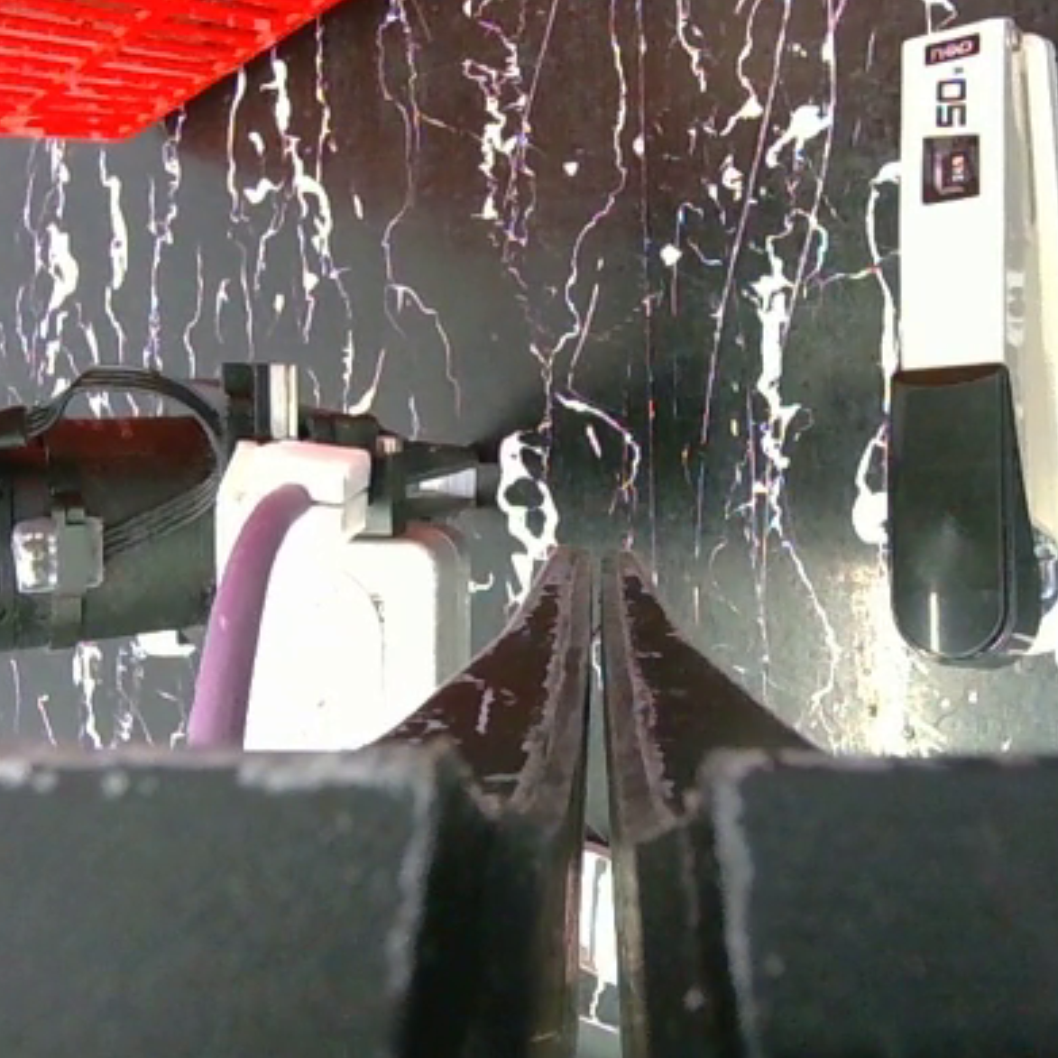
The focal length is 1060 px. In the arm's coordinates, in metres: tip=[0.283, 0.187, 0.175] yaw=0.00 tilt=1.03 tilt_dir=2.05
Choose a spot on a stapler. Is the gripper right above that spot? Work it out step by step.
Stapler: at (994, 564)
Spot straight below the gripper: (887, 527)
Offset right in the image ≈ 0.022 m
Offset up in the image ≈ -0.007 m
Image right, in the arm's axes = (cos(yaw), sin(yaw)) = (cos(0.00), sin(0.00)) = (1.000, 0.000)
Image up, in the arm's axes = (-sin(yaw), cos(yaw)) = (0.000, 1.000)
Move = offset right * image right + offset up * image up = 0.022 * (1.000, 0.000) + (-0.007) * (0.000, 1.000) = (0.022, -0.007) m
Target = tip + move = (0.283, 0.187) + (0.022, -0.007) = (0.305, 0.180) m
Distance to move = sqrt(0.022^2 + (-0.007)^2) = 0.023 m
Lined up (within 0.02 m)? 0.023 >= 0.02, so no
